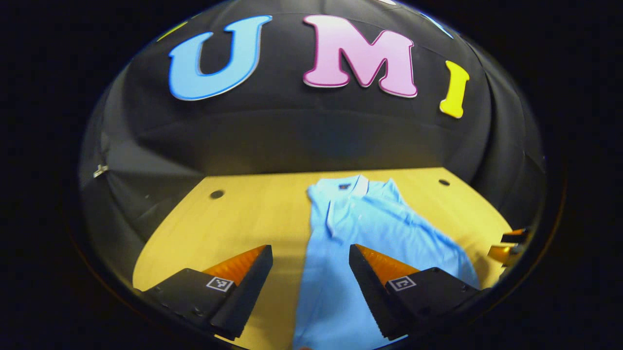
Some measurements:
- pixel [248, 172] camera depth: 52 cm
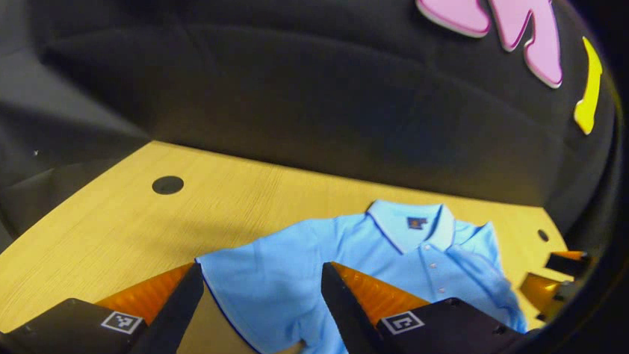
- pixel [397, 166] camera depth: 39 cm
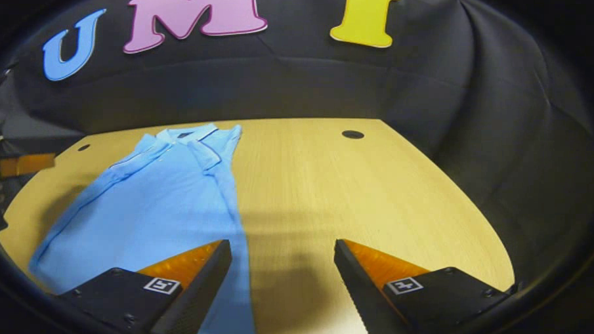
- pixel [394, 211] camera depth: 25 cm
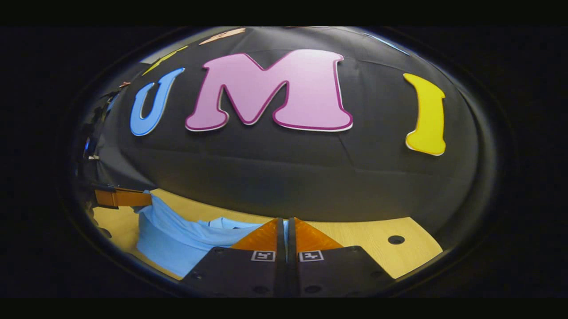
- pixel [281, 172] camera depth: 31 cm
